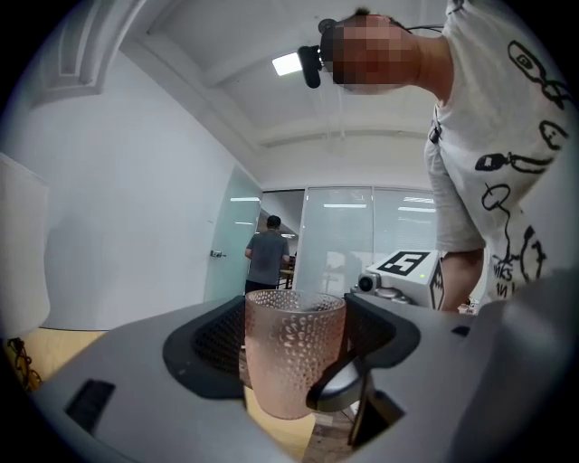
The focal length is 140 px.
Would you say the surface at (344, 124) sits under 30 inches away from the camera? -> No.
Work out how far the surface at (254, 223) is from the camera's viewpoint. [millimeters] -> 2449
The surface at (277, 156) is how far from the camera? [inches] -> 104.0
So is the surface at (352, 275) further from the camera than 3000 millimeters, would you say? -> No.
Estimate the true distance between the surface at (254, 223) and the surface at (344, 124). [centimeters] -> 241.9
